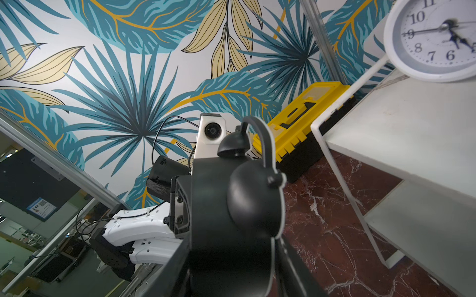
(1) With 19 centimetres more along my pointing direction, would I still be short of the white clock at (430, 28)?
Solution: no
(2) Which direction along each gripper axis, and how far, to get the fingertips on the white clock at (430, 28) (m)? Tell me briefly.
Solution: Go 0.161 metres right, 0.108 metres up and 0.103 metres forward.
